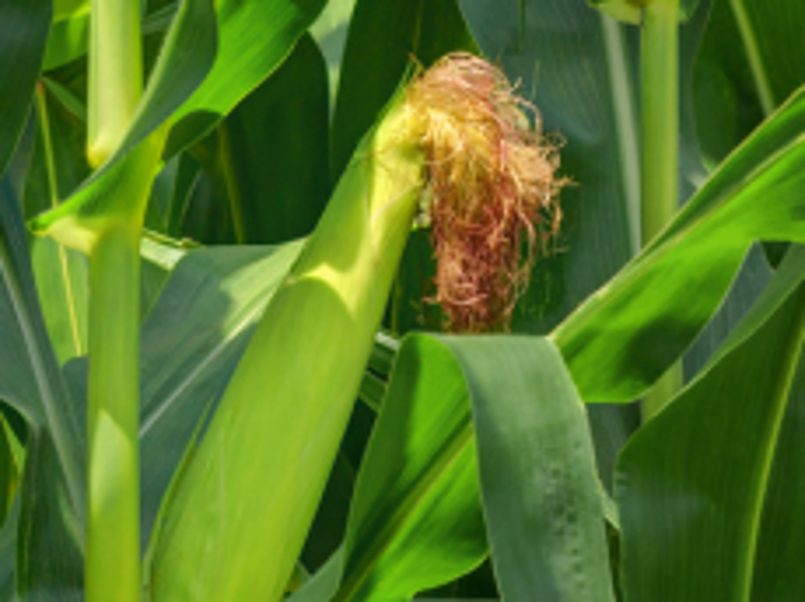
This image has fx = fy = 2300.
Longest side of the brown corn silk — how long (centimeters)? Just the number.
10
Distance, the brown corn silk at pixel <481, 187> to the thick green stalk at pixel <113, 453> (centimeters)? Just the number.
17
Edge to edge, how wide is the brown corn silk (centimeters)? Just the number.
5
